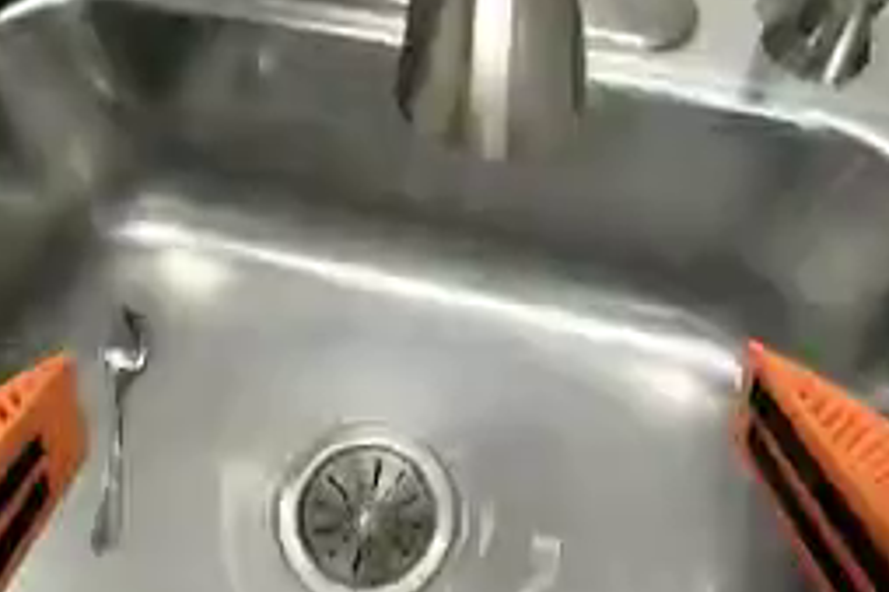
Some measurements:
Which of the faucet or the drain leaves more empty space between itself and the bottom of the image?

The faucet.

If you ran a tape measure from the lens to each object, which of the drain or the faucet would give the larger reading?

The drain.

